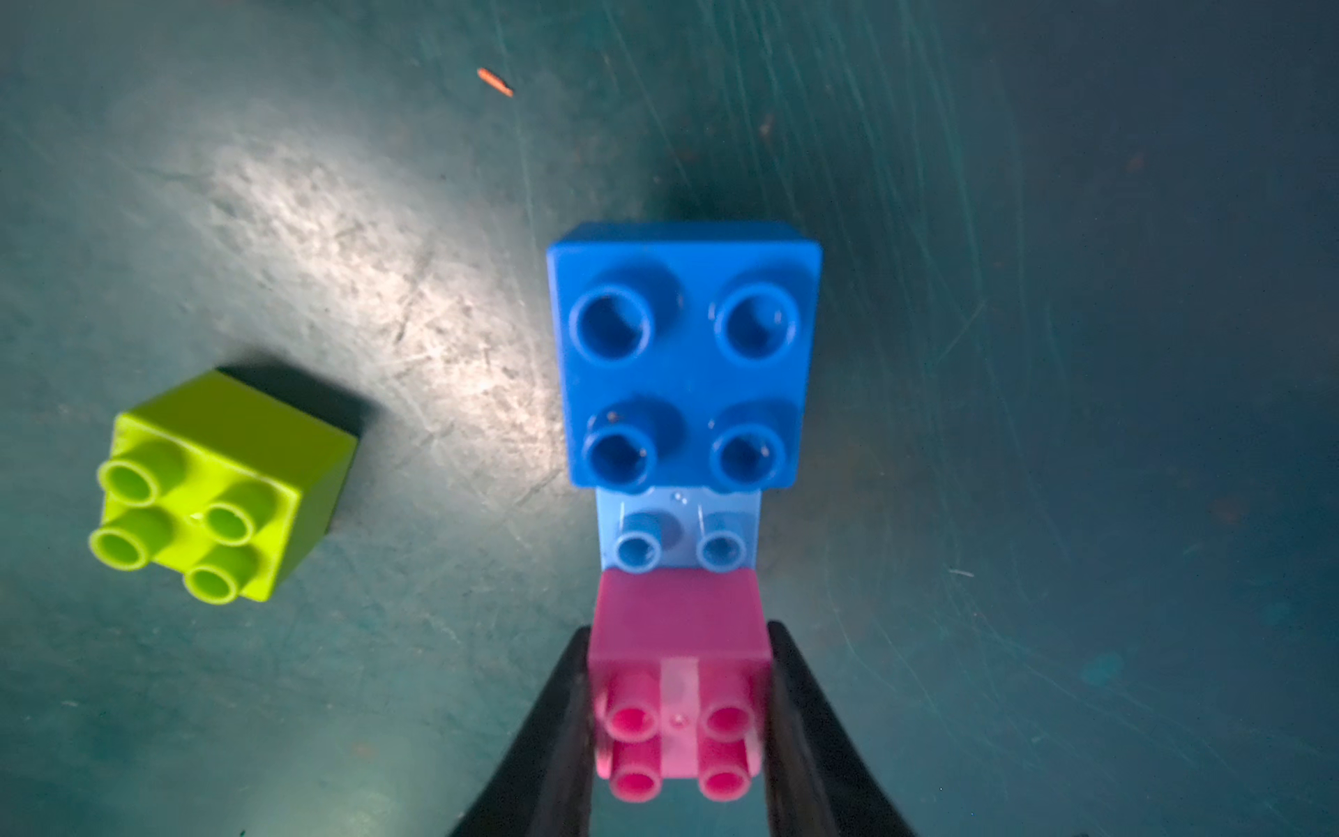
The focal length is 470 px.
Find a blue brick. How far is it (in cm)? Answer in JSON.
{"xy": [685, 306], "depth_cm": 6.0}
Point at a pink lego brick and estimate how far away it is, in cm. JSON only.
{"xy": [681, 649], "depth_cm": 7.6}
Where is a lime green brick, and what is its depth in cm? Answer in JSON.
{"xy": [220, 475], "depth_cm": 8.7}
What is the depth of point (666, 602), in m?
0.084
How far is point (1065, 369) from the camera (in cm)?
10.1
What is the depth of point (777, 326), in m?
0.061
